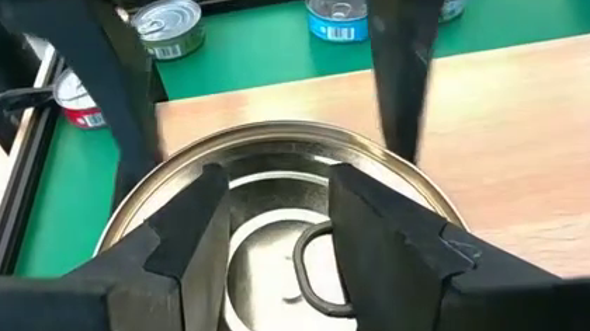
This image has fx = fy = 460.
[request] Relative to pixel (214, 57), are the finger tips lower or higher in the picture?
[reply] In the picture, the finger tips appear lower than pixel (214, 57).
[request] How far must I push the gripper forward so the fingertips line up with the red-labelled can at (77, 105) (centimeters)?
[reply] Around 27.6 centimeters to go.
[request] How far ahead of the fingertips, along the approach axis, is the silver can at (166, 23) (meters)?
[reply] Roughly 0.374 meters ahead of the tips.
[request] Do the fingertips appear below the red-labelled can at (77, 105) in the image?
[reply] Yes.
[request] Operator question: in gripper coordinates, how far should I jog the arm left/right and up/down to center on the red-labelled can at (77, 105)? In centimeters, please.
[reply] Move the gripper 15.3 centimeters to the left and 8.2 centimeters down.
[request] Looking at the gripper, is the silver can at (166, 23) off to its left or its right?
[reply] For the silver can at (166, 23), it's left.
